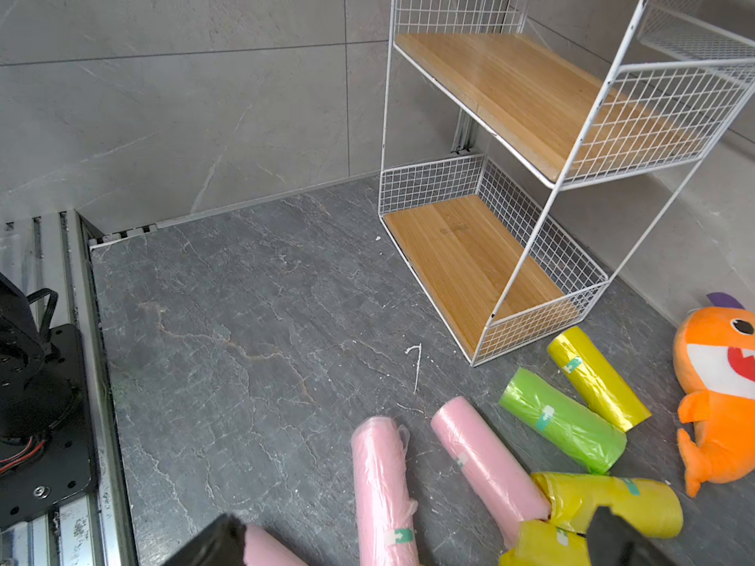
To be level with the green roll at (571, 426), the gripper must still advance 24.3 cm.
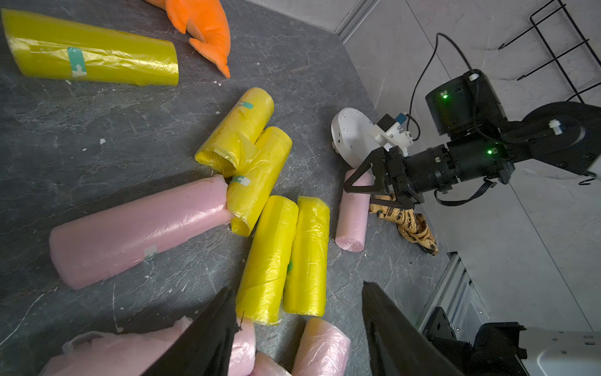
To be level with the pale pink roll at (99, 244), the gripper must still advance 6.0 cm.
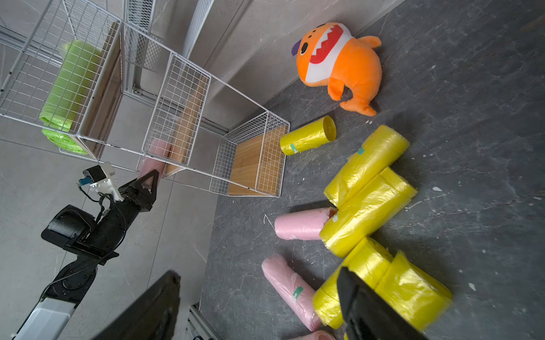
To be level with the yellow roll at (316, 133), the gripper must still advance 32.2 cm.
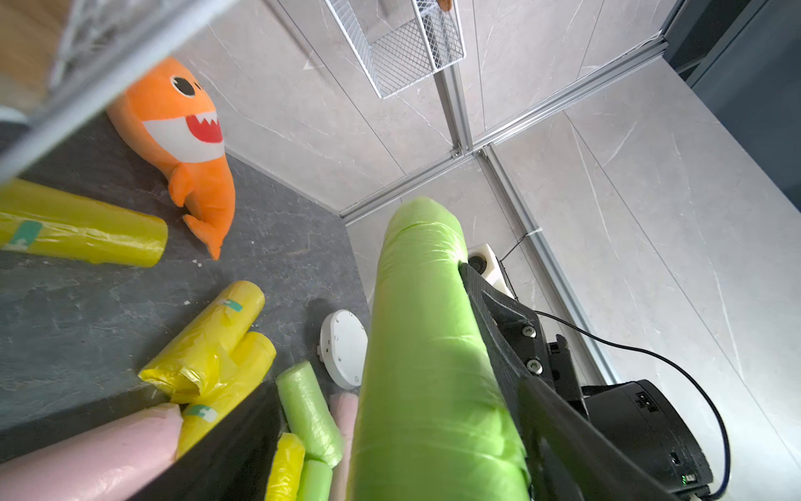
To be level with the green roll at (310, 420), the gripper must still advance 17.2 cm.
